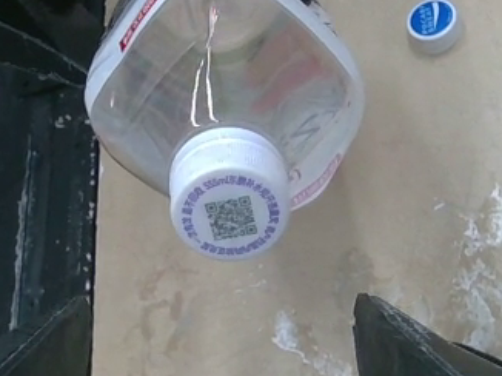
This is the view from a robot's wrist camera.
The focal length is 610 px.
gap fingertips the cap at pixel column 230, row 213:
2.4 centimetres.
